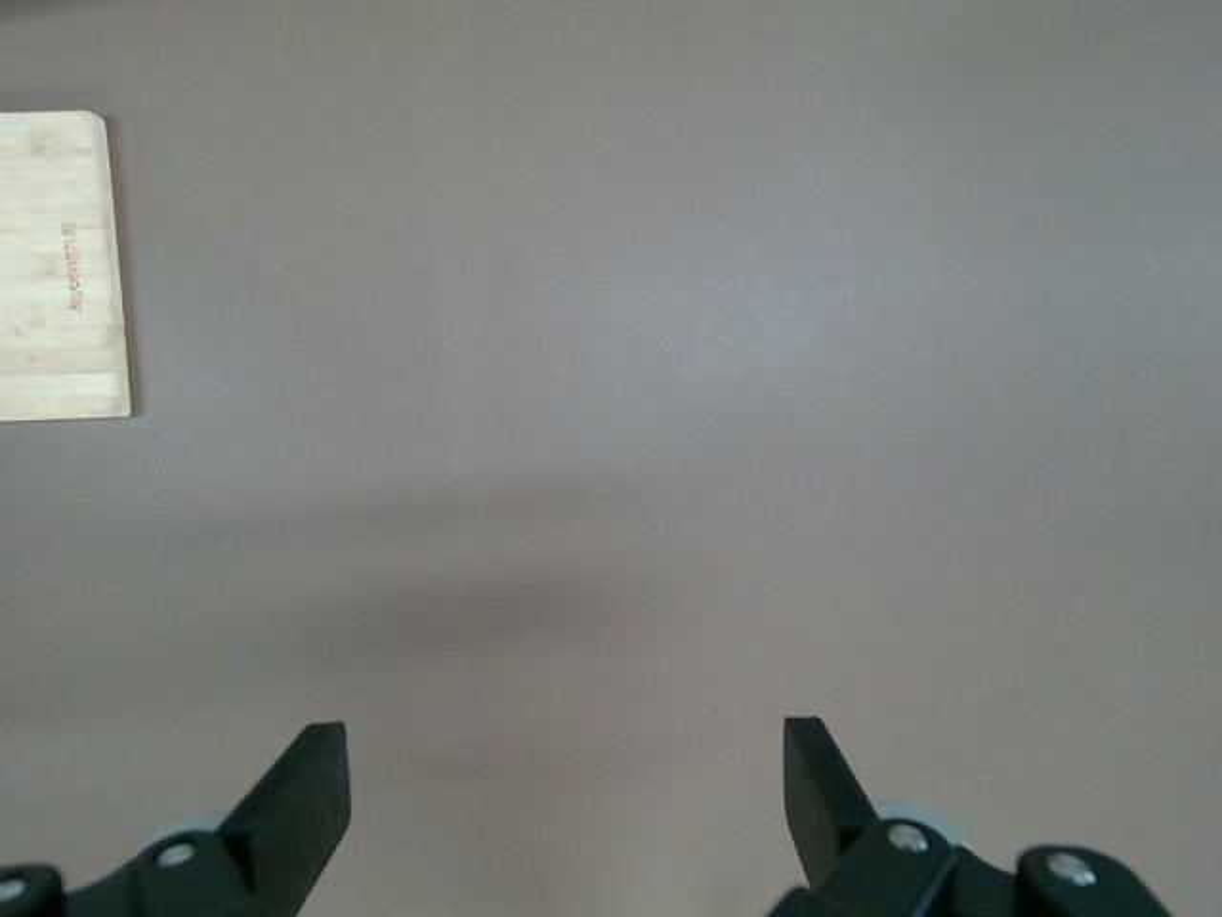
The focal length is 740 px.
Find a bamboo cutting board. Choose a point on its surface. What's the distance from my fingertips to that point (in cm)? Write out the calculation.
Where the fingertips would meet: pixel (567, 730), depth: about 16.4 cm
Bamboo cutting board: pixel (62, 304), depth: about 59.0 cm
Ahead = object depth - fingertip depth = 59.0 - 16.4 = 42.6 cm
Right of the fingertips: about -43.6 cm
Down from the fingertips: about -18.6 cm
Straight-line distance = sqrt(ahead^2 + right^2 + down^2) = sqrt(42.6^2 + (-43.6)^2 + (-18.6)^2) = 63.7 cm
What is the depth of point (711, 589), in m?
0.620
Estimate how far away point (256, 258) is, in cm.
59.8
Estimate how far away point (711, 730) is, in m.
0.631
